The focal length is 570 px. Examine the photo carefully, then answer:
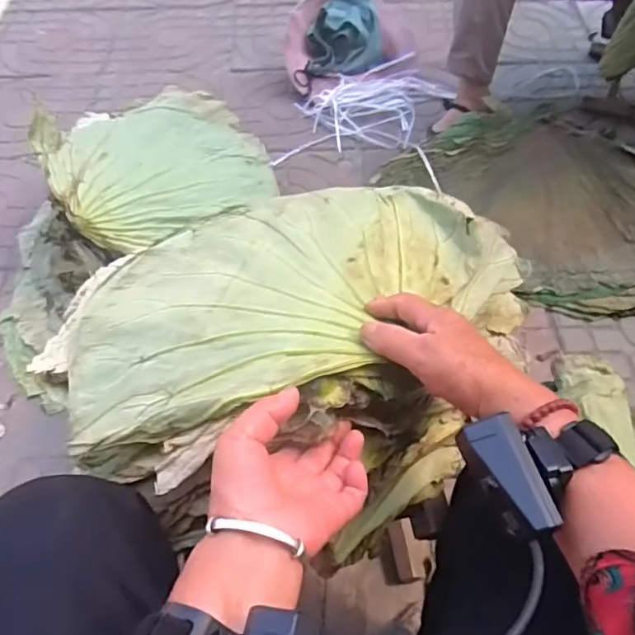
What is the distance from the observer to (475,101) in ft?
3.941

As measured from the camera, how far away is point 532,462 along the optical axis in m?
0.319

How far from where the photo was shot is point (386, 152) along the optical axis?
1.272 m

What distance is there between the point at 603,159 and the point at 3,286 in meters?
1.121

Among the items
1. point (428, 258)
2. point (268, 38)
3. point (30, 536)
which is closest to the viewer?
point (30, 536)

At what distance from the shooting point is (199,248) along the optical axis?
0.604m

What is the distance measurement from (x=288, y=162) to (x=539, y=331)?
2.067ft

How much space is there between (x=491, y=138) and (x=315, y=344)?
2.687 feet

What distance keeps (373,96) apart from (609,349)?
2.569 ft

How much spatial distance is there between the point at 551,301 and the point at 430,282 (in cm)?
54.2

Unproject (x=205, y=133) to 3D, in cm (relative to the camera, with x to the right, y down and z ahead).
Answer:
(-20.0, -33.0, 102.6)

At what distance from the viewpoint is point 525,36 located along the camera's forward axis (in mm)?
1406

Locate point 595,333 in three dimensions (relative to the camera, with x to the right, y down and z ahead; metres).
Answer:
(0.466, 0.027, 0.958)

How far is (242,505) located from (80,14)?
188.7 cm

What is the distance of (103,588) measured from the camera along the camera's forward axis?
14.33 inches

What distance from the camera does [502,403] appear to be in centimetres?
36.6

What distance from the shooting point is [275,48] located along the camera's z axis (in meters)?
1.564

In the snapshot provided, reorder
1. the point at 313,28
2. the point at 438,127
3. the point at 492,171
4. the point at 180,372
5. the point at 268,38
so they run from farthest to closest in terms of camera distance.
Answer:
the point at 268,38 → the point at 313,28 → the point at 438,127 → the point at 492,171 → the point at 180,372

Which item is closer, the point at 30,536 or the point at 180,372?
the point at 30,536

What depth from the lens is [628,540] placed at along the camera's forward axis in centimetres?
30.0

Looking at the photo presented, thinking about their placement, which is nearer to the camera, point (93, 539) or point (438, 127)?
point (93, 539)

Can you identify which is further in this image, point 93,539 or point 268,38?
point 268,38

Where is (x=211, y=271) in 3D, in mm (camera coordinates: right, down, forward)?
(-103, -44, 555)
